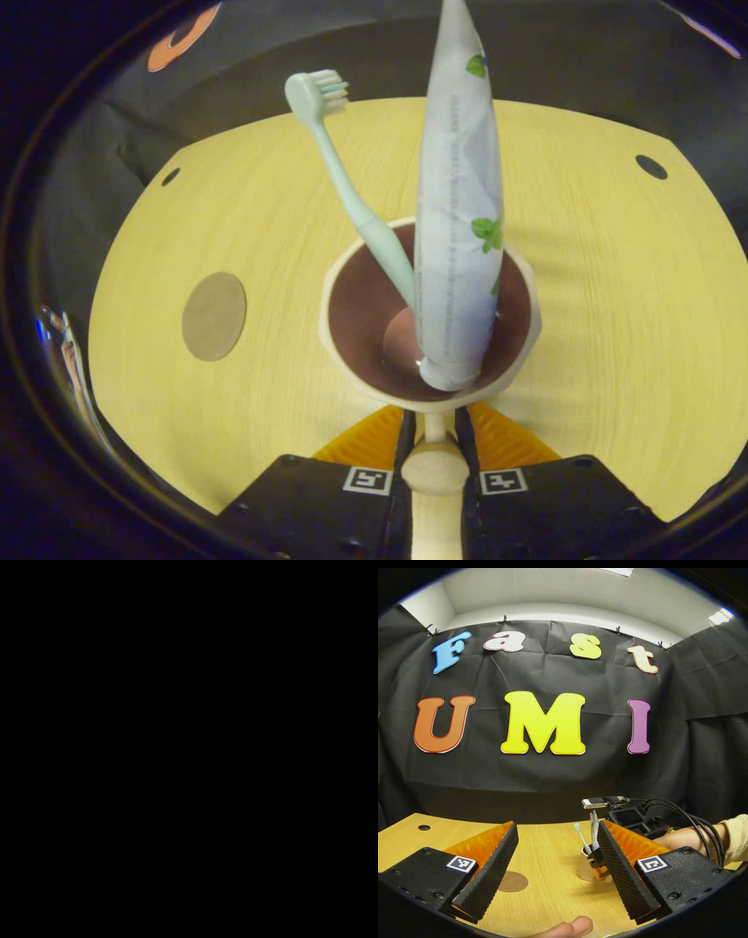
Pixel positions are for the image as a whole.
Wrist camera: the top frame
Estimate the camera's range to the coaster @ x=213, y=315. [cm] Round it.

23

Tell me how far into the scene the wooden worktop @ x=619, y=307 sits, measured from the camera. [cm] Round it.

15

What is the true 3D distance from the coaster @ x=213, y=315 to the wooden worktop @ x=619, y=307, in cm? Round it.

36

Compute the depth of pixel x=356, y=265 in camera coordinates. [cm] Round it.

11

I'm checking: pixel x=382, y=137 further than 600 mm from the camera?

No.

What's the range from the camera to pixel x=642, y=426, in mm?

101

